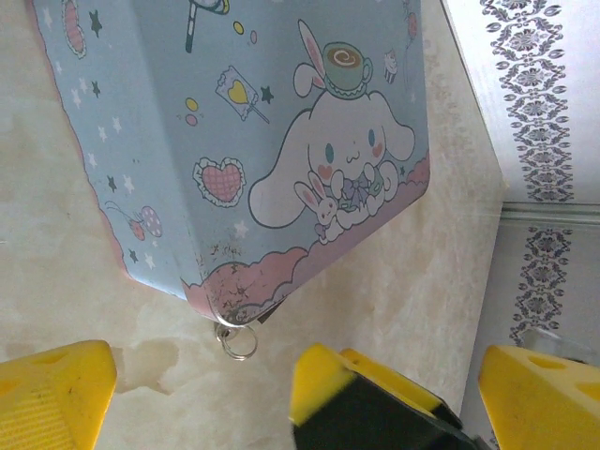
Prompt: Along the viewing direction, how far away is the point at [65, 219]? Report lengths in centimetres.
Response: 15 cm

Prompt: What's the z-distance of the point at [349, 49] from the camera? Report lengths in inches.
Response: 6 in

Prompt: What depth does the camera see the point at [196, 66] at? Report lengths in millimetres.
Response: 103 mm

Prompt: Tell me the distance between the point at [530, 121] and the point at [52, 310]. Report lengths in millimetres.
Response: 616 mm

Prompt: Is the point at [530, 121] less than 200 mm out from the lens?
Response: nope

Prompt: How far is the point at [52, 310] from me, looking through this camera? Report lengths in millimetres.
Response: 147 mm

